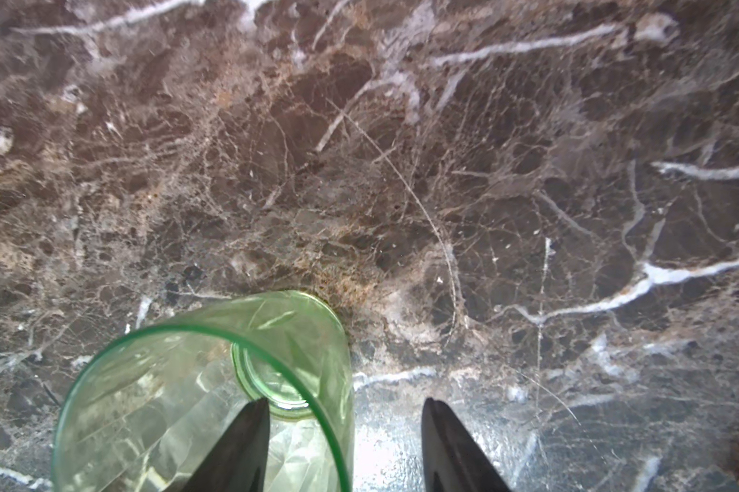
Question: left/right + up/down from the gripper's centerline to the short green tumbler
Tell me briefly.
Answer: About 3 inches left and 1 inch down.

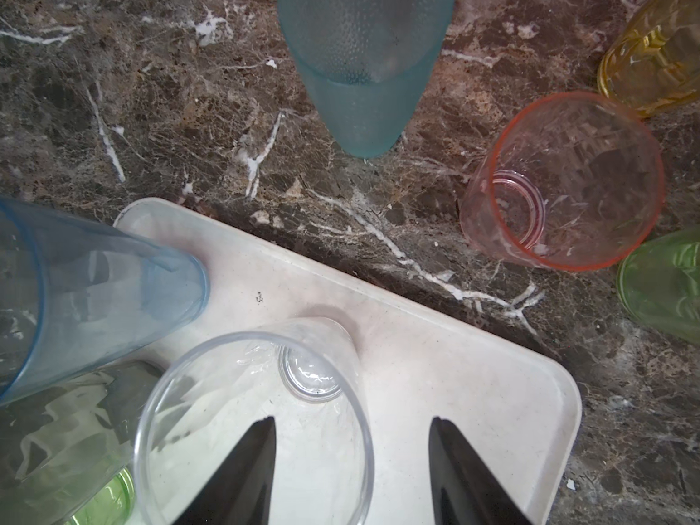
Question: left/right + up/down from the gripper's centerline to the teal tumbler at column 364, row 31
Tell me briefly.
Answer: About 0 inches right and 4 inches up.

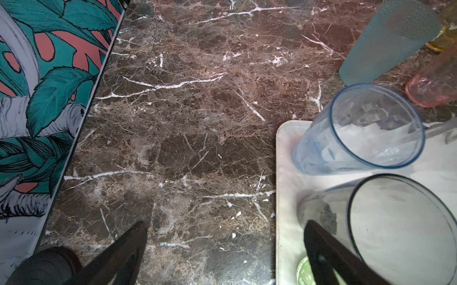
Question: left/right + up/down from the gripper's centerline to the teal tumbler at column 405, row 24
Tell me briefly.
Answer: About 10 inches right and 5 inches up.

